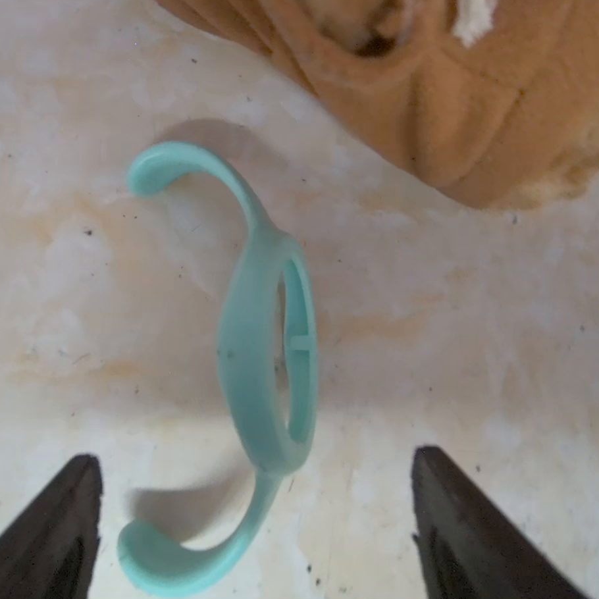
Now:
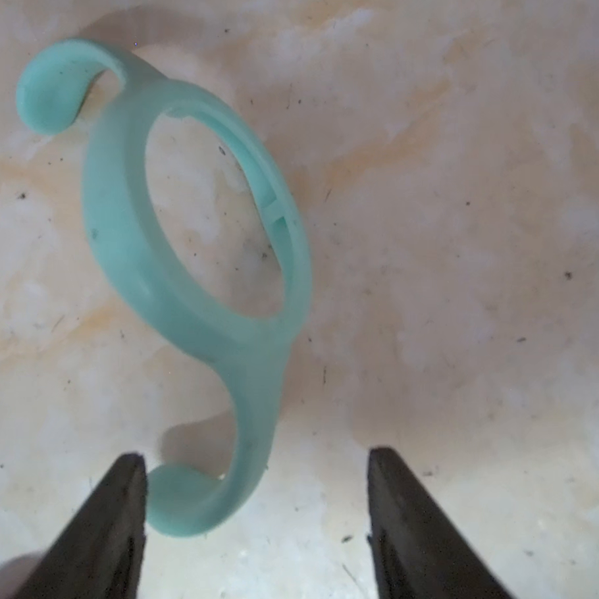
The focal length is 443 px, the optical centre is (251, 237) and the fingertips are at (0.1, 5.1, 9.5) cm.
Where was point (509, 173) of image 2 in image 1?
[462, 378]
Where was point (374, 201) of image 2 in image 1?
[369, 360]
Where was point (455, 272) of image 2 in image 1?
[407, 437]
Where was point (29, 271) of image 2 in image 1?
[71, 301]
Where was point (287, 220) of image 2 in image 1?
[310, 355]
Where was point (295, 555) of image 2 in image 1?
out of view
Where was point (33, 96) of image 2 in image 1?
[147, 168]
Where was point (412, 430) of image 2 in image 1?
[342, 551]
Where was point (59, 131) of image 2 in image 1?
[144, 195]
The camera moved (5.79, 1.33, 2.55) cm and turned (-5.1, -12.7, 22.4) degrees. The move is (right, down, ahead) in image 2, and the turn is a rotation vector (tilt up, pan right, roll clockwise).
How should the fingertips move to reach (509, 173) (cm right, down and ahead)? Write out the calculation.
Match in image 1: (462, 378)
Lens distortion: small
With the camera's turn undone = (462, 378) rotated by (5.1, 12.7, -22.4) degrees = (630, 232)
Disparity in x = 630 − 509 = 121 px
Pixels from centre = 630 − 251 = 379 px
Depth = (focal length × move right − pixels from centre × move ahead) ÷ disparity = (443 × 5.79 − 379 × 2.55) ÷ 121 = (2564.97 − 966.45) ÷ 121 = 1598.52 ÷ 121 = 13.2 cm
Right of the camera = (x − centre x) × depth ÷ focal length = (509 − 251) × 13.2 ÷ 443 = 7.7 cm
Down from the camera = (y − centre y) × depth ÷ focal length = (173 − 237) × 13.2 ÷ 443 = -1.9 cm
Offset = (right, down, depth) − fingertips = (7.7, -1.9, 13.2) − (0.1, 5.1, 9.5) = (7.6, -7.0, 3.7) cm
Between the fingers? no
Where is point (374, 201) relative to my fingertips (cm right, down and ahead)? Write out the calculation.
Match in image 1: (369, 360)
Lens distortion: small
With the camera's turn undone = (369, 360) rotated by (5.1, 12.7, -22.4) degrees = (512, 251)
Disparity in x = 512 − 374 = 138 px
Pixels from centre = 512 − 251 = 261 px
Depth = (focal length × move right − pixels from centre × move ahead) ÷ disparity = (443 × 5.79 − 261 × 2.55) ÷ 138 = (2564.97 − 665.55) ÷ 138 = 1899.42 ÷ 138 = 13.8 cm
Right of the camera = (x − centre x) × depth ÷ focal length = (374 − 251) × 13.8 ÷ 443 = 3.8 cm
Down from the camera = (y − centre y) × depth ÷ focal length = (201 − 237) × 13.8 ÷ 443 = -1.1 cm
Offset = (right, down, depth) − fingertips = (3.8, -1.1, 13.8) − (0.1, 5.1, 9.5) = (3.7, -6.2, 4.3) cm
Between the fingers? no
